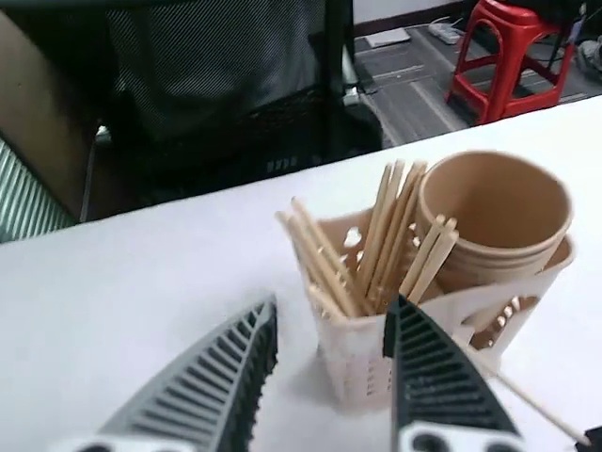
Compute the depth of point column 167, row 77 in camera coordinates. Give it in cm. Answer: ~62.5 centimetres
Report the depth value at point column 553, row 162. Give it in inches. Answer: ~19.2 inches
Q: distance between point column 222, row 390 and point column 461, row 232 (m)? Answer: ~0.232 metres
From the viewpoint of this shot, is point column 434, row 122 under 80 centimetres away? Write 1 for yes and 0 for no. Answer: 0
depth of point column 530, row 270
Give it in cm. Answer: ~21.3 centimetres
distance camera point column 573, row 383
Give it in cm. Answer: ~33.0 centimetres
